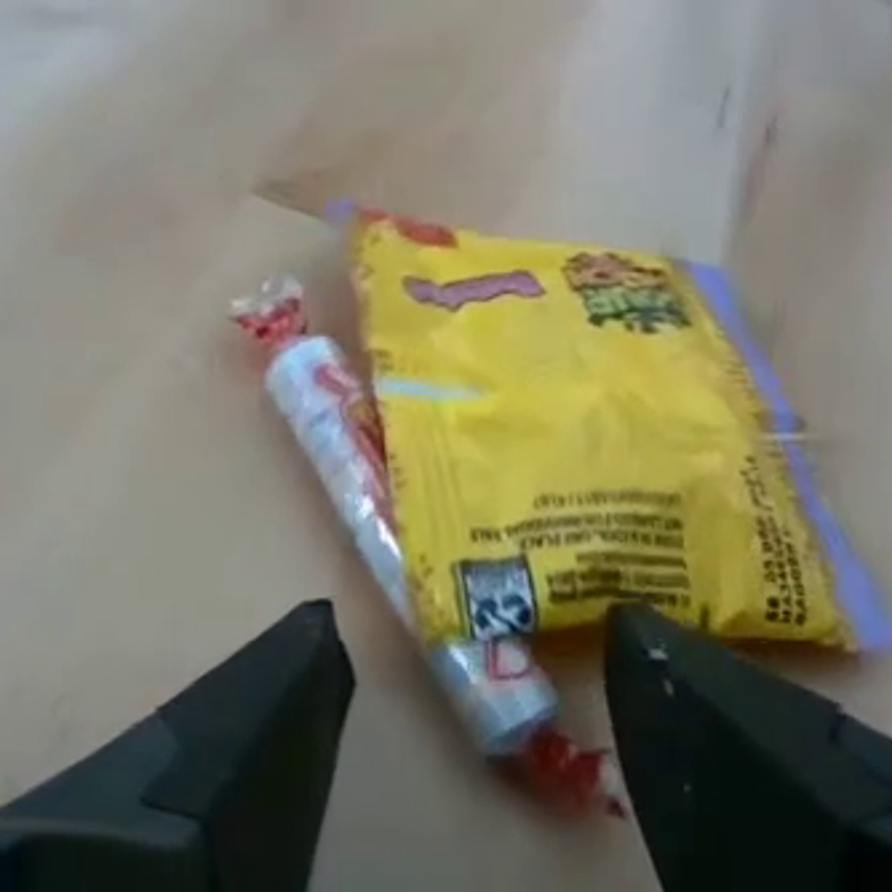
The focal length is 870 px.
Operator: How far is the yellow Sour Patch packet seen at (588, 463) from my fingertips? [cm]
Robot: 3 cm, roughly.
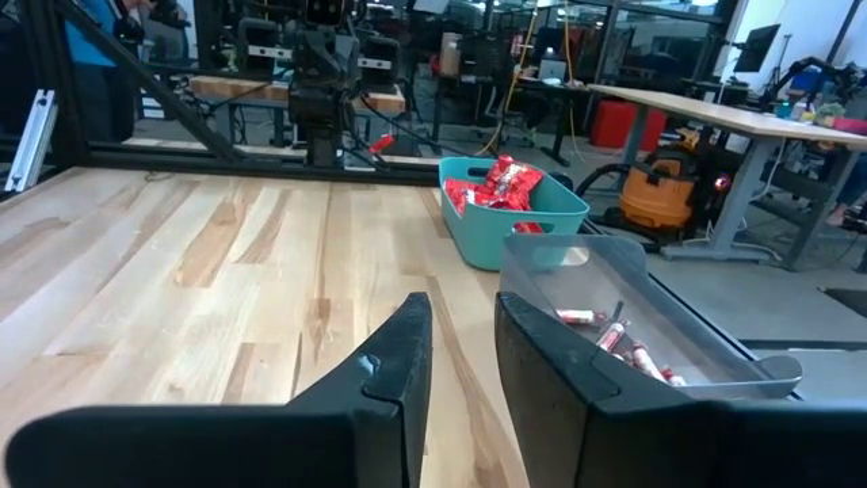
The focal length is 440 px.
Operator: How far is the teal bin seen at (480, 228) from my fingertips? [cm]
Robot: 36 cm, roughly.
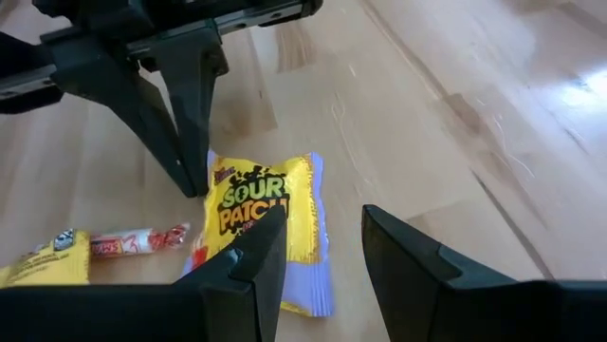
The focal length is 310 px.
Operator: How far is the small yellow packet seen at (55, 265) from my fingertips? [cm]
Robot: 13 cm, roughly.
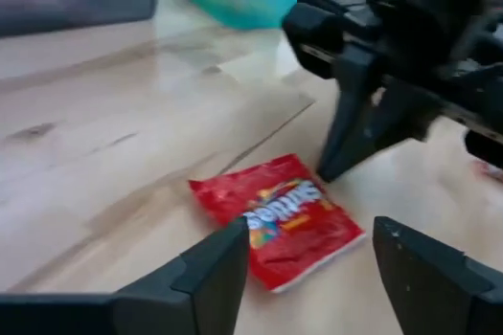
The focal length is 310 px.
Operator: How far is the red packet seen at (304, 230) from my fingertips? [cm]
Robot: 6 cm, roughly.
